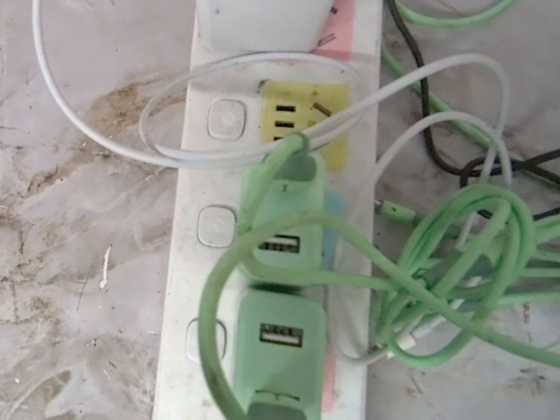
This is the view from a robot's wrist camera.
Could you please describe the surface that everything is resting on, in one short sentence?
It is a greyish, marble-patterned surface with brownish stains.
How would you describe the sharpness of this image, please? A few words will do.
Somewhat soft and slightly blurry
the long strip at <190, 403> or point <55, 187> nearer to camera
long strip at <190, 403>
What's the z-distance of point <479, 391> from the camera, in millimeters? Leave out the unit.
233
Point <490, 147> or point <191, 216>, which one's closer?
point <191, 216>
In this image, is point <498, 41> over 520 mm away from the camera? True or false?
False
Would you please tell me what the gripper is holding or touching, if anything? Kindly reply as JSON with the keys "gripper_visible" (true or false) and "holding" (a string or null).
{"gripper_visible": false, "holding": null}
